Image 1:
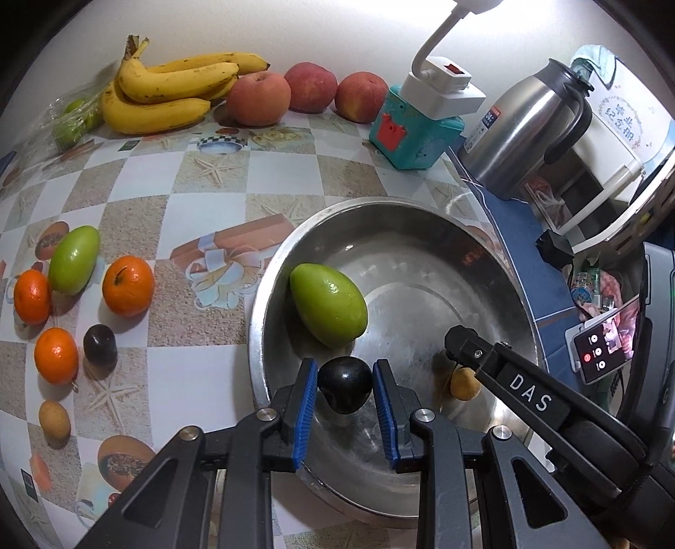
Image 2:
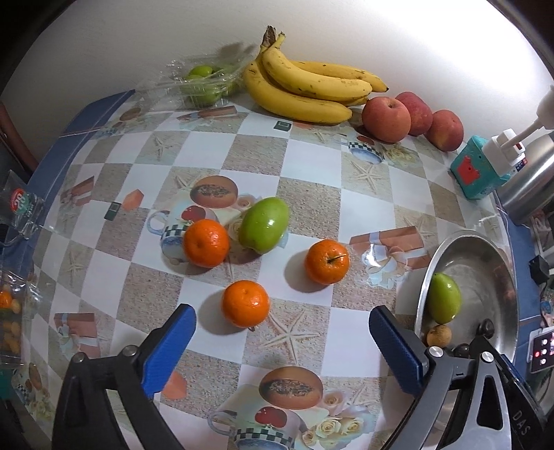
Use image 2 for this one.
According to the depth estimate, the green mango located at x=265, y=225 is 7 inches from the camera.
